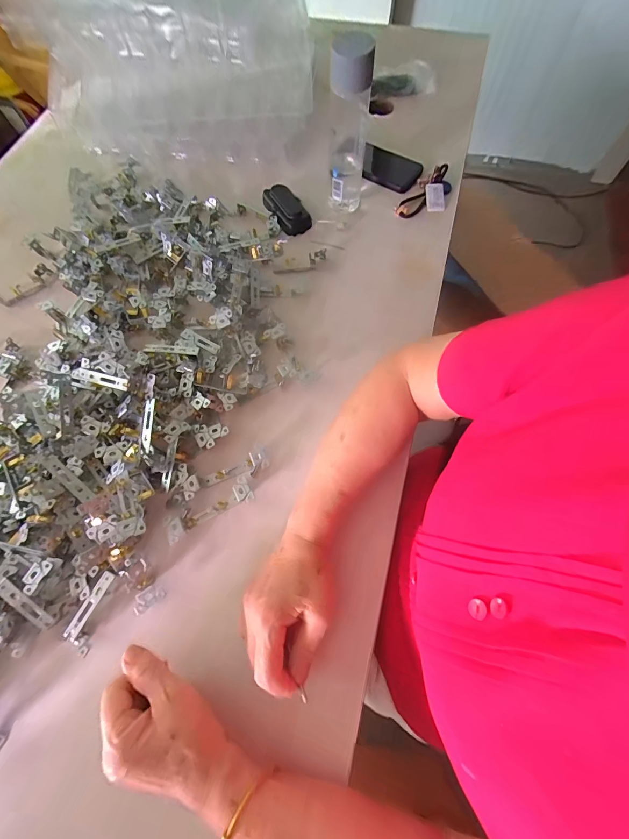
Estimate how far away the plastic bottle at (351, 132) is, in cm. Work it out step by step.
Endpoints: (354, 30), (339, 209)
Real size ≈ 26.3 cm
Apparent size = √((354 - 339)² + (209 - 30)²) = 180 px
Focal length ≈ 320 px
Depth = focal length · real size / apparent size = 320 · 26.3 / 180 = 46.8 cm
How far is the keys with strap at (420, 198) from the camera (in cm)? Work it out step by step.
Endpoints: (448, 164), (399, 218)
Real size ≈ 12.7 cm
Apparent size = √((448 - 399)² + (218 - 164)²) = 73 px
Depth = focal length · real size / apparent size = 320 · 12.7 / 73 = 55.7 cm
